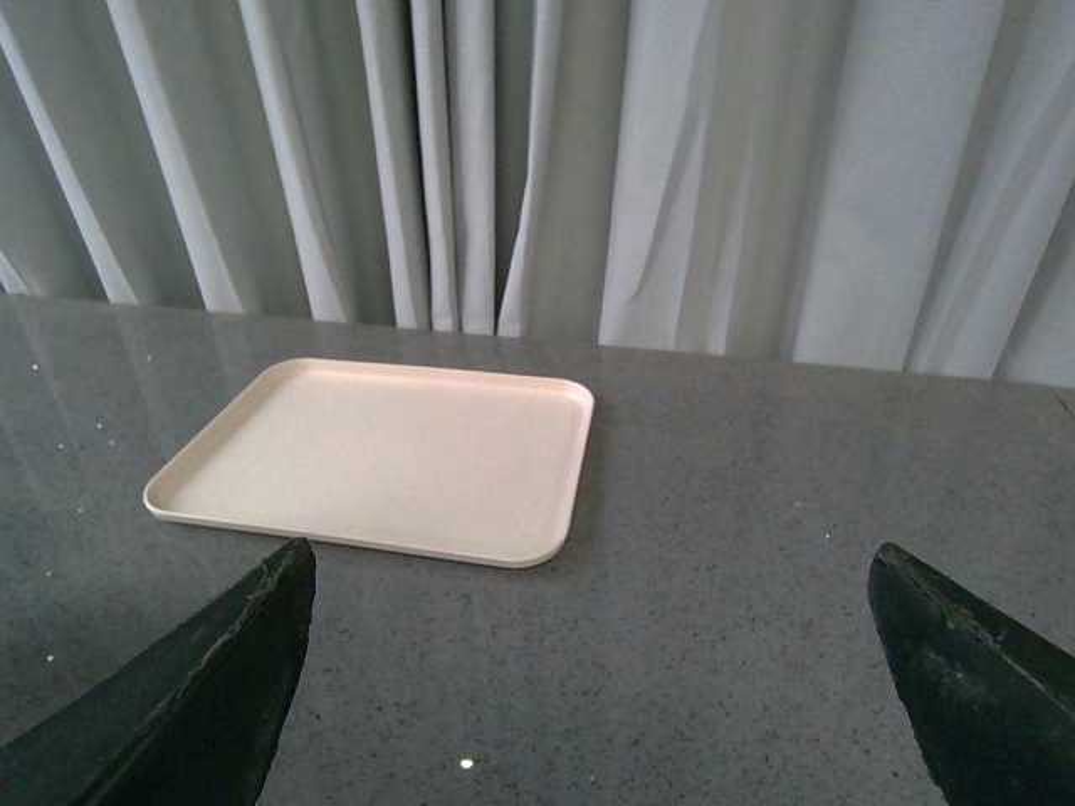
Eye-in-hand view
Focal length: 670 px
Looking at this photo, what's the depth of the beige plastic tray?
Approximately 51.9 cm

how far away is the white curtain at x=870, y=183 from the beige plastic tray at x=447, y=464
Approximately 40.7 cm

